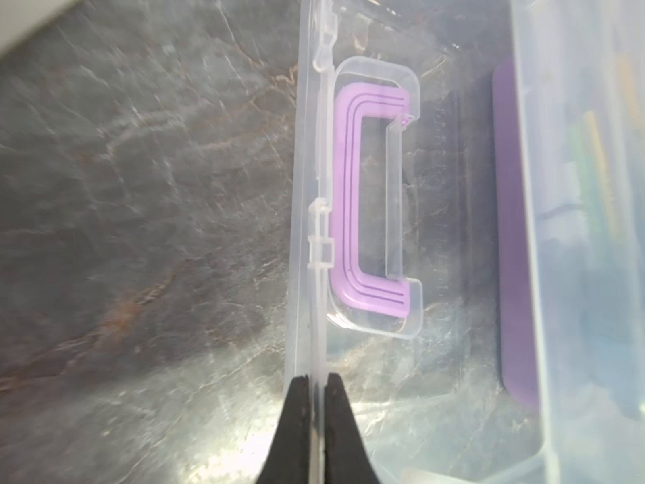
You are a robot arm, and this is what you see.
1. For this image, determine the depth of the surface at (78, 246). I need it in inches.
Around 4.6 inches.
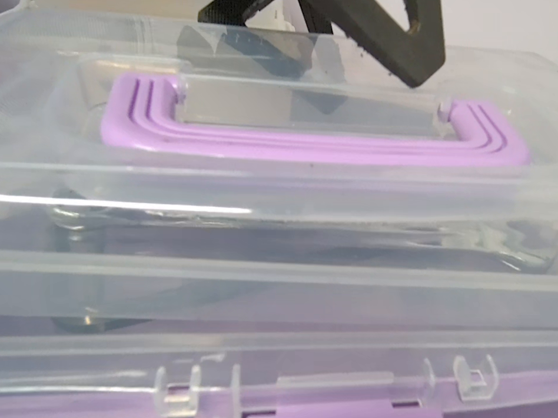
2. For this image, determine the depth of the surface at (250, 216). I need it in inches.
Around 4.0 inches.
